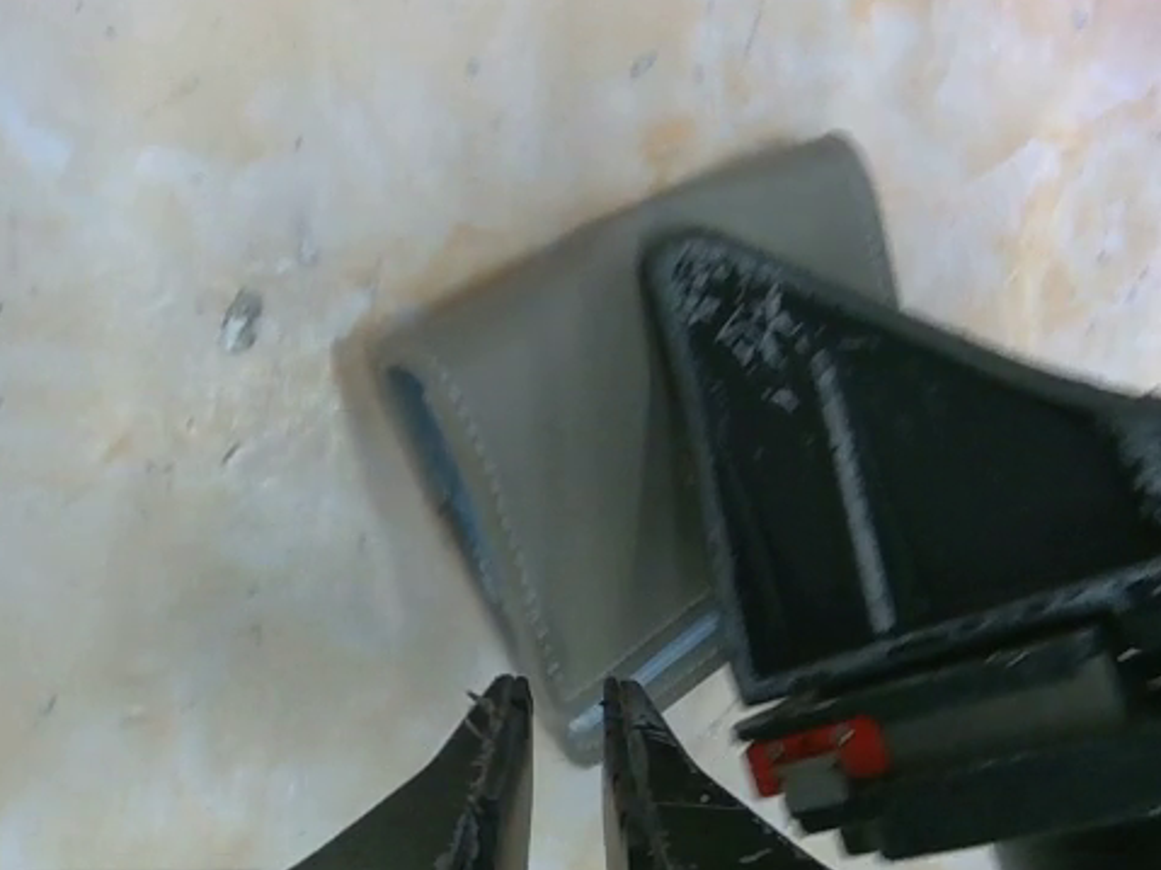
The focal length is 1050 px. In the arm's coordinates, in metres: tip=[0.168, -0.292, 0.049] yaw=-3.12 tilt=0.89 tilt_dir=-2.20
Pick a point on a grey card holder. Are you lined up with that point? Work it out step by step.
Grey card holder: at (519, 371)
Spot straight below the gripper: (425, 641)
Offset right in the image ≈ 0.012 m
Offset up in the image ≈ 0.046 m
Image right, in the arm's axes = (cos(yaw), sin(yaw)) = (cos(-3.12), sin(-3.12)) = (-1.000, -0.022)
Image up, in the arm's axes = (-sin(yaw), cos(yaw)) = (0.022, -1.000)
Move = offset right × image right + offset up × image up = 0.012 × (-1.000, -0.022) + 0.046 × (0.022, -1.000) = (-0.011, -0.046) m
New position = tip + move = (0.168, -0.292) + (-0.011, -0.046) = (0.157, -0.338) m
Distance to move = √((-0.011)² + (-0.046)²) = 0.047 m
Lined up (within 0.02 m)? 0.047 ≥ 0.02, so no
